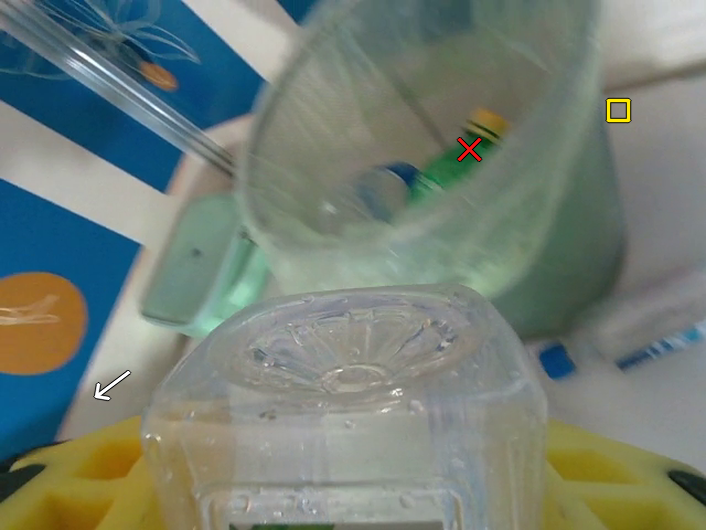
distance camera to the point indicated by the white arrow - 74.6 centimeters.
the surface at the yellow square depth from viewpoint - 48.0 centimeters.
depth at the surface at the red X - 34.5 centimeters.
